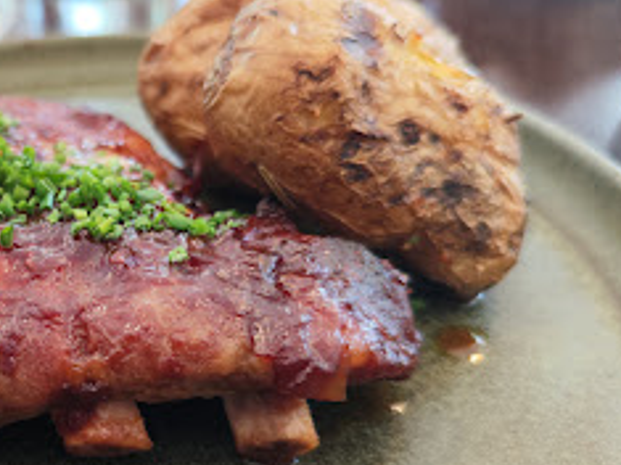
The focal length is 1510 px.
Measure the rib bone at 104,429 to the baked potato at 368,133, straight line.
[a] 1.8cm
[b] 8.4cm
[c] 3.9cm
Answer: [b]
